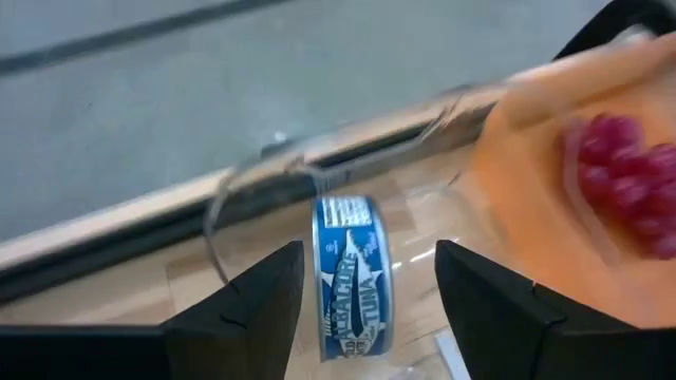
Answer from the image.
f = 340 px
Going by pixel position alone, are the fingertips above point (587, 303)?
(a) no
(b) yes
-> (b)
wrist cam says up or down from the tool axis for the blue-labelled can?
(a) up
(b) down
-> (b)
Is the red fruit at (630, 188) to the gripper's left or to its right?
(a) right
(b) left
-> (a)
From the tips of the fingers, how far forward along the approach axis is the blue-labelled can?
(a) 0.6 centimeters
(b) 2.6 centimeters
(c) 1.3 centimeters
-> (b)
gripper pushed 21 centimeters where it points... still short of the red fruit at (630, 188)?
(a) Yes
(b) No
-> (b)
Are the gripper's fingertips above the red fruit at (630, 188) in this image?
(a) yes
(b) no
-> (b)
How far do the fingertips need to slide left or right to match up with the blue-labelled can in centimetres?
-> left 0.5 centimeters
